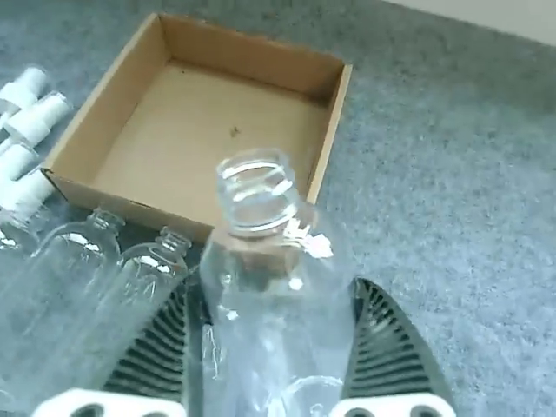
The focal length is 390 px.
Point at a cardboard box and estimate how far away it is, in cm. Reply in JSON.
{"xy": [194, 93], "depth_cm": 30.6}
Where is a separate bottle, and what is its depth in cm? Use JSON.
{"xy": [149, 271], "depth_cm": 23.8}
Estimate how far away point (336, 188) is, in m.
0.28
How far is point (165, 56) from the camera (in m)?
0.31
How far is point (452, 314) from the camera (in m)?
0.25
